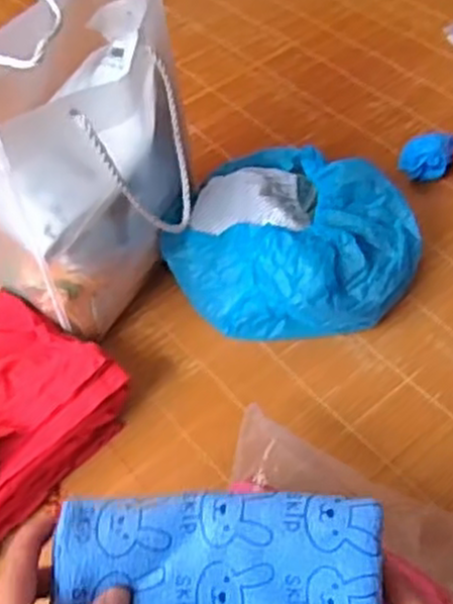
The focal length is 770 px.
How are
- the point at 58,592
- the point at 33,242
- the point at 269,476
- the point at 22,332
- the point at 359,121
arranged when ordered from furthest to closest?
the point at 359,121, the point at 22,332, the point at 33,242, the point at 269,476, the point at 58,592

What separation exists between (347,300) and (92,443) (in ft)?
0.790

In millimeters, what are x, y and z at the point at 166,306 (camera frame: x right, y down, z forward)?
(-53, 6, 714)

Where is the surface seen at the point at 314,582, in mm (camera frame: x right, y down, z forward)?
(47, 150, 400)

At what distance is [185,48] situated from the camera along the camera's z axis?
1002mm

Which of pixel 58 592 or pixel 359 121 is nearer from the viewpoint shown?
pixel 58 592

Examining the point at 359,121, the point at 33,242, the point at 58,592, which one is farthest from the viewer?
the point at 359,121

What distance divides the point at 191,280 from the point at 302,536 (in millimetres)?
323

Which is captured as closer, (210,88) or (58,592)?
(58,592)

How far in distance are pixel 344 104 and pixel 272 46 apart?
0.522 feet

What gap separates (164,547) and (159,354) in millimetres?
278

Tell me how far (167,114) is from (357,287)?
0.682 ft

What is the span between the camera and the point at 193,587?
0.411 meters

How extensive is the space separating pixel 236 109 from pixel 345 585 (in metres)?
0.627

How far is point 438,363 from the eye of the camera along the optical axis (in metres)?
0.637

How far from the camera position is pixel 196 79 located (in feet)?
3.120

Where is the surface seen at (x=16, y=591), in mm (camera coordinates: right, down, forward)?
(-107, 149, 393)

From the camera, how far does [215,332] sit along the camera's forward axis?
0.683 metres

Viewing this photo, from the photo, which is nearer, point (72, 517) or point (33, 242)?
point (72, 517)

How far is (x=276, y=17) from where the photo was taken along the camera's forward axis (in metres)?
1.031

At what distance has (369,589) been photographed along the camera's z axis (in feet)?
1.279

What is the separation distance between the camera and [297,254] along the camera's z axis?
2.105ft

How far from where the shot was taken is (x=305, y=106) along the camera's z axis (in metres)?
0.890
